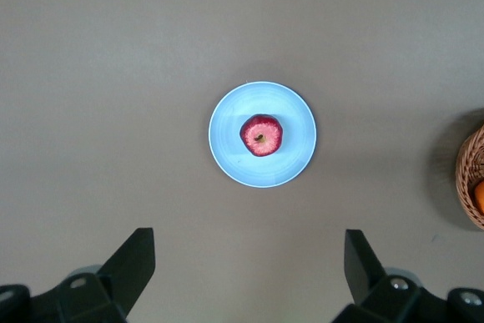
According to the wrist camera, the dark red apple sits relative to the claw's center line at 2 cm up.
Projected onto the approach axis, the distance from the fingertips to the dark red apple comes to 37 cm.
